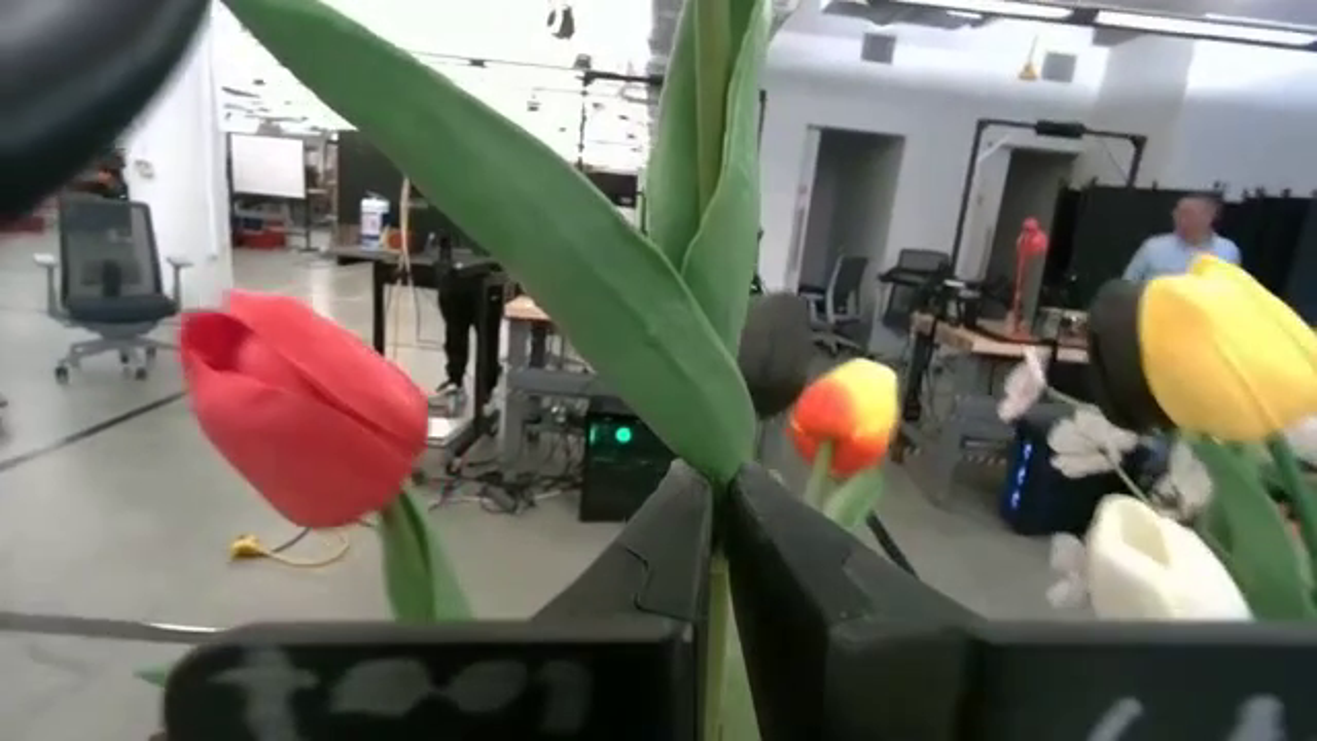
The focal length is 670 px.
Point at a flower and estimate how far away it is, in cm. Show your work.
Location: (309, 410)
Edges: (210, 312), (393, 495)
Size in pixels = sqrt((393 - 210)^2 + (495 - 312)^2) = 259 px
True size: about 4.7 cm
Distance = focal length * true size / size in pixels = 670 * 4.7 / 259 = 12.2 cm
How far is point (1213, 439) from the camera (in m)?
0.172
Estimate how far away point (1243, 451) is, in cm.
17.3
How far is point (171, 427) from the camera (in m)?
3.206
